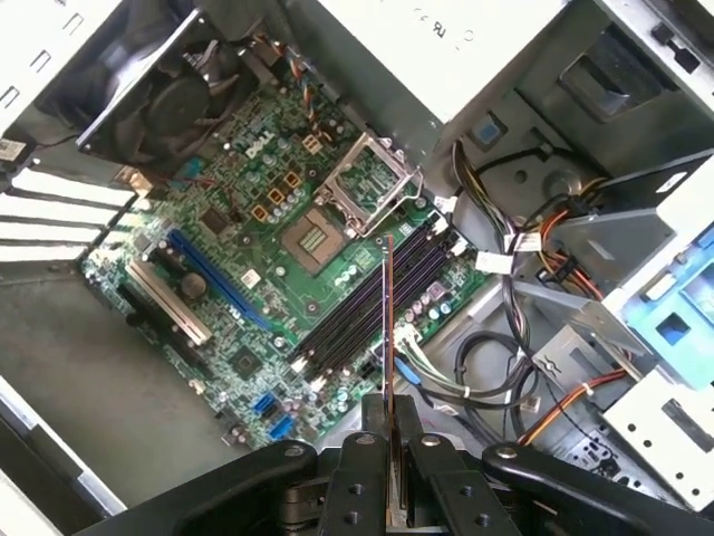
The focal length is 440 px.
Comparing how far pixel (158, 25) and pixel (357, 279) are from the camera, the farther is pixel (357, 279).
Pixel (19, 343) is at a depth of 27.1cm.
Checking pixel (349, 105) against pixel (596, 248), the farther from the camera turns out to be pixel (349, 105).
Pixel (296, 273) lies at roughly 35.3cm from the camera.
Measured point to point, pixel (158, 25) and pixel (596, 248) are 28.0cm apart.
